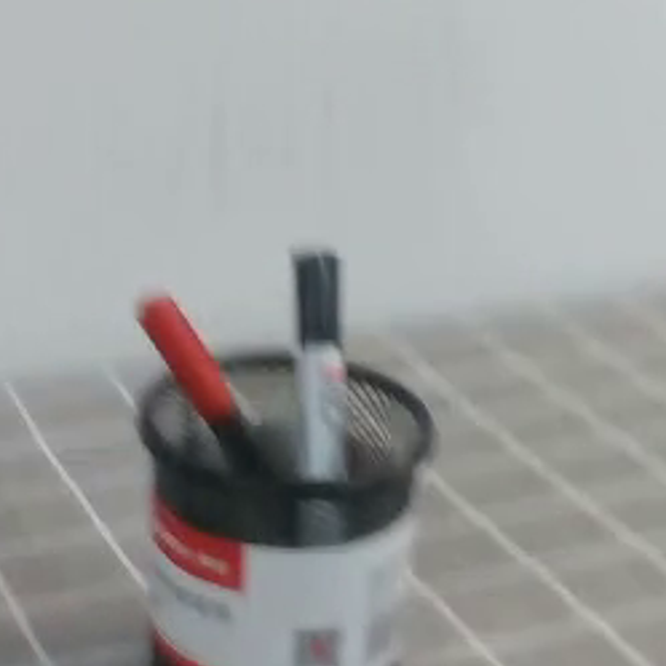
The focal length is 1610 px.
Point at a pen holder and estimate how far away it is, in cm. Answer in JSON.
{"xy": [276, 584], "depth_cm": 46.9}
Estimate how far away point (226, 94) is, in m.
0.733
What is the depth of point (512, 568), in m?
0.608
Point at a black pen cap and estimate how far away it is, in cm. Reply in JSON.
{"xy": [316, 330], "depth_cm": 47.2}
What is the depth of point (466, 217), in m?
0.812
